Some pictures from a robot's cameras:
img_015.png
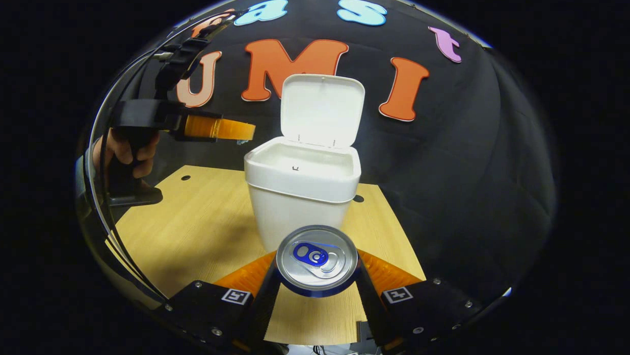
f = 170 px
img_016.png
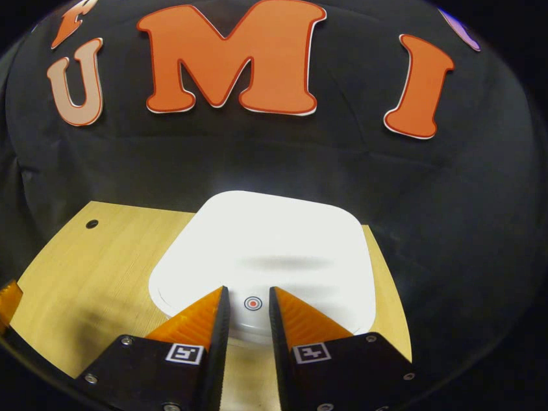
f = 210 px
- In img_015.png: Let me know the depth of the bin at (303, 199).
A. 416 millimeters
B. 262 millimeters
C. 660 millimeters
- B
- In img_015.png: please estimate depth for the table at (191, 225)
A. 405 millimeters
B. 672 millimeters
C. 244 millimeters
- A
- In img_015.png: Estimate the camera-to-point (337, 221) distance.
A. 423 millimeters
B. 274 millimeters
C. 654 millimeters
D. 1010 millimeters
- B
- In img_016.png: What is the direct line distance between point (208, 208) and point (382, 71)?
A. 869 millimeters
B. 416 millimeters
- B
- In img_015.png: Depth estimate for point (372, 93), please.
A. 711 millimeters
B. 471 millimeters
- B
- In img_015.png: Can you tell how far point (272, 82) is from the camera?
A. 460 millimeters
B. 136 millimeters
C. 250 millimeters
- A
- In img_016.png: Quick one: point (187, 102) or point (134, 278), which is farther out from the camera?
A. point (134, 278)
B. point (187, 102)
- A
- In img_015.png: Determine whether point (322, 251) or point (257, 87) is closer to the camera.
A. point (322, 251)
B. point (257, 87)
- A
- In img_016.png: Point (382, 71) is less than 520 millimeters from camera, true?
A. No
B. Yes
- B
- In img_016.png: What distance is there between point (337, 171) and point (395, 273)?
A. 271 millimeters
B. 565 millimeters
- B
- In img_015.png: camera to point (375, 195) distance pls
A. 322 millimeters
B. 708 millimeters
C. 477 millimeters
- B
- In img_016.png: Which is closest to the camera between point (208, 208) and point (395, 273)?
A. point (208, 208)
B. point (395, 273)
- A
